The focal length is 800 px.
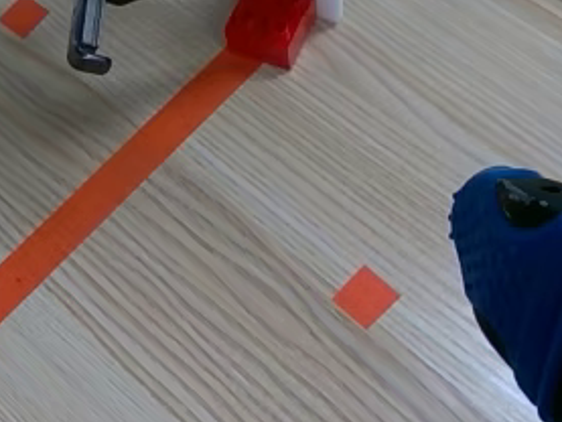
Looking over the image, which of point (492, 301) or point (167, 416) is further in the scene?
point (167, 416)

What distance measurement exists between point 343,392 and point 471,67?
0.16 m

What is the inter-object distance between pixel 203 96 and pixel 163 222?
6.4 centimetres

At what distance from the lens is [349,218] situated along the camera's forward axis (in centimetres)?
34.5

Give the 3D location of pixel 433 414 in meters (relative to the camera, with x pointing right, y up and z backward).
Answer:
(0.058, -0.078, -0.314)

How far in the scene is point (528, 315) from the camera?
100mm

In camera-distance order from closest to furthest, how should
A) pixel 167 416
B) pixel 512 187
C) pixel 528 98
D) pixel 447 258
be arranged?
pixel 512 187
pixel 167 416
pixel 447 258
pixel 528 98

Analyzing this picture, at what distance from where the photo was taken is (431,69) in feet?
1.21

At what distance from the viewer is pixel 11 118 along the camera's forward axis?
14.52 inches

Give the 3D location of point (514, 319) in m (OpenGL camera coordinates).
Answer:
(0.029, -0.014, -0.103)

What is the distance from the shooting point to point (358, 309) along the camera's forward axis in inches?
13.00

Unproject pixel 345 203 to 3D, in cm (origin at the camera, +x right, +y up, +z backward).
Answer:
(2.8, 0.3, -34.7)

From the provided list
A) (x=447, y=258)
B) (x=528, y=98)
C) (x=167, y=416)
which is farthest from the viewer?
(x=528, y=98)

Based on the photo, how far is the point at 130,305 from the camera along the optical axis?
1.095ft

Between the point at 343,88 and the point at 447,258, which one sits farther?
the point at 343,88

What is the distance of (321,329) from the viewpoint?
1.075ft

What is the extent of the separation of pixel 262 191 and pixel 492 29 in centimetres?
13.4

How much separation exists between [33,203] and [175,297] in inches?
3.15

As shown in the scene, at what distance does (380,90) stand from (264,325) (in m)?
0.12

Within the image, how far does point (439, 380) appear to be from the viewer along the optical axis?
31.9cm

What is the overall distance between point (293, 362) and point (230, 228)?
63mm

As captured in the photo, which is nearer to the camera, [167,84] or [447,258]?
[447,258]

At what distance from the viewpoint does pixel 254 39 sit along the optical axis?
1.191 feet
